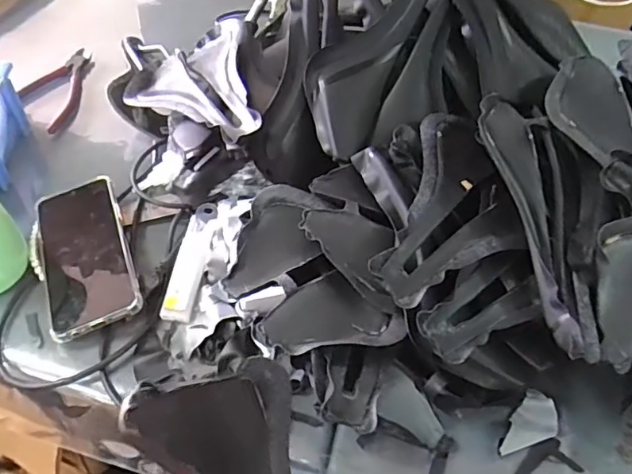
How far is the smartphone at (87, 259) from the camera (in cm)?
49.1
